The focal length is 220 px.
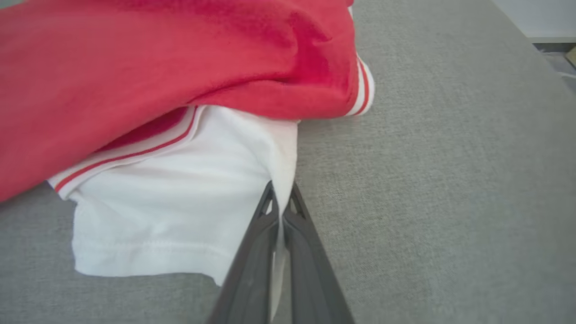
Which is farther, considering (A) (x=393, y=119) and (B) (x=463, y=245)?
(A) (x=393, y=119)

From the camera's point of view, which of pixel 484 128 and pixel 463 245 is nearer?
pixel 463 245

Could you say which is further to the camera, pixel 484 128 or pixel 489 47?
pixel 489 47

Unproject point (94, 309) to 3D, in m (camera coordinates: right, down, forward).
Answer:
(-0.103, 0.069, 0.112)

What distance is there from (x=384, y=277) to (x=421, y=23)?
0.223 metres

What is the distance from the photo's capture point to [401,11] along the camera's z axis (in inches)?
8.01

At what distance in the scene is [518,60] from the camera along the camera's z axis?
193 millimetres

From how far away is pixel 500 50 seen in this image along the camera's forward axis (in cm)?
19.5

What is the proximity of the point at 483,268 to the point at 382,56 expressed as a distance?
0.166 metres

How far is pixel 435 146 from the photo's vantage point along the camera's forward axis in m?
0.150

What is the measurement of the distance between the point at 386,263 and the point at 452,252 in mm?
42

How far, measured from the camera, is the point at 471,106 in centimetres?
16.5

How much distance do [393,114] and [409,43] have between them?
0.262 feet

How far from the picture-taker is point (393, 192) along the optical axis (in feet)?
0.452

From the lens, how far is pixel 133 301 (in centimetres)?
11.4

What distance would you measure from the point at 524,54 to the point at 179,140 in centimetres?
31.1

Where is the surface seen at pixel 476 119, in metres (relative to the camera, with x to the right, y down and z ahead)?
(0.140, -0.045, 0.161)

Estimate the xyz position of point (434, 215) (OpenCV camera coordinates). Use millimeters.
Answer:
(90, 23, 135)

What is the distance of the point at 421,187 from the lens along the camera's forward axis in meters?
0.140

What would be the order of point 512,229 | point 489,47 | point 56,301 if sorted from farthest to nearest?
point 489,47
point 512,229
point 56,301

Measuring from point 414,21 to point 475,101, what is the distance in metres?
0.094

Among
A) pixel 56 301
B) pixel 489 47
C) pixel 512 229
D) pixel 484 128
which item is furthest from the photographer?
pixel 489 47

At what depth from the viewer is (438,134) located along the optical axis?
154mm
